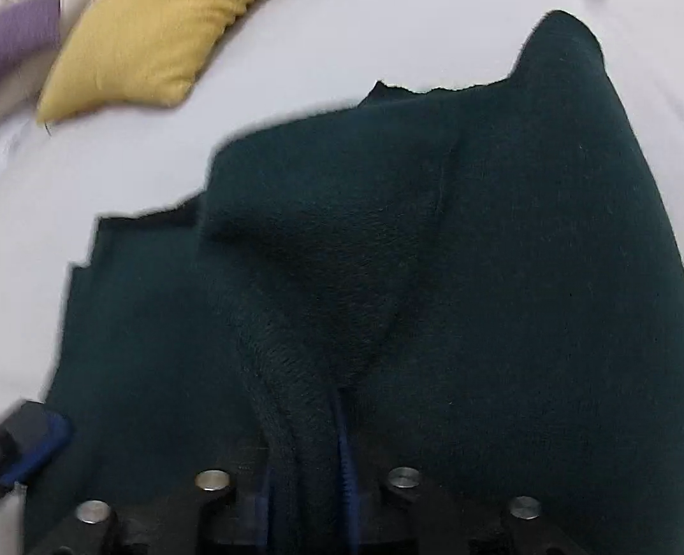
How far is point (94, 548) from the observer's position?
0.05 m

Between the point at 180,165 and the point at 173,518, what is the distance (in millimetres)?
184

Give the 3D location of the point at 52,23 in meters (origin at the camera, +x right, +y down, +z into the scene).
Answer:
(-0.524, -0.504, 0.462)

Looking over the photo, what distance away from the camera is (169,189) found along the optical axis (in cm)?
18.9

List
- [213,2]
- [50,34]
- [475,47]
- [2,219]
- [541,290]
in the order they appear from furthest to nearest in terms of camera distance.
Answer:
1. [50,34]
2. [2,219]
3. [213,2]
4. [475,47]
5. [541,290]

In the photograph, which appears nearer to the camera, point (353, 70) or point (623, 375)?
point (623, 375)

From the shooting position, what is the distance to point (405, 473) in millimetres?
81

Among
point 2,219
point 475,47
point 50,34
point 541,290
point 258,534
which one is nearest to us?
point 258,534

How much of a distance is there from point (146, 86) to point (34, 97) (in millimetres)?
626

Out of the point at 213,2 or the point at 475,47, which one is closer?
the point at 475,47

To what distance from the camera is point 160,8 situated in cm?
23.1

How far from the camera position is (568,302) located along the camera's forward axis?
10.9 cm

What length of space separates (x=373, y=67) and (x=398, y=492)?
0.19 m

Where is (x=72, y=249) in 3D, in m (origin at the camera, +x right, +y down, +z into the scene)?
(-0.168, -0.021, 0.202)

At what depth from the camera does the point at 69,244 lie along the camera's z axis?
8.15 inches

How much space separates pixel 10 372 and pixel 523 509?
26.9 centimetres

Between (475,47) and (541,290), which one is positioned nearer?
(541,290)

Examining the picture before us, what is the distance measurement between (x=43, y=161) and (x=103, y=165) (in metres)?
0.18

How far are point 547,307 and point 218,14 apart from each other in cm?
32.2

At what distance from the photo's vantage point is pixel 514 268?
0.12 meters

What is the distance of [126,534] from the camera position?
6.0cm

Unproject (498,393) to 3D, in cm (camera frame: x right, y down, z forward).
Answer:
(4.7, 3.4, 10.6)

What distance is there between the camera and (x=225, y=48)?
0.26 m
